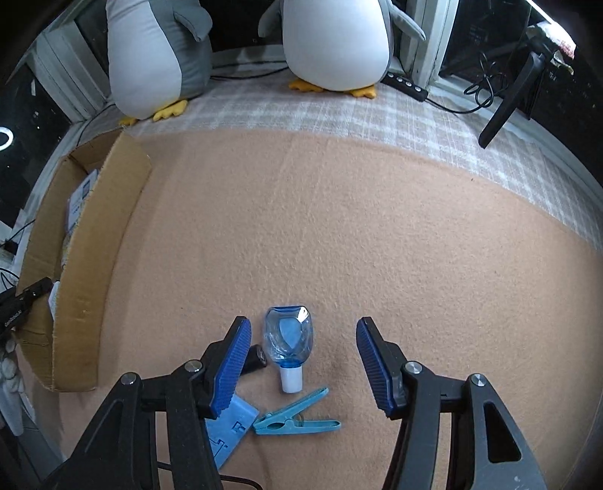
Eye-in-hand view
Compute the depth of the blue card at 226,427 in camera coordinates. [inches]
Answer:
5.0 in
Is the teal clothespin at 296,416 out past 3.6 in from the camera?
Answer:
yes
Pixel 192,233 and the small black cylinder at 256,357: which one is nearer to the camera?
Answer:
the small black cylinder at 256,357
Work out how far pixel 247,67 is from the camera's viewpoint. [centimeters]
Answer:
26.4 cm
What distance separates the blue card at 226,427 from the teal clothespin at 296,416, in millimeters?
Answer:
51 mm
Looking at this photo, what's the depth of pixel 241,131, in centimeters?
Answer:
21.2 cm
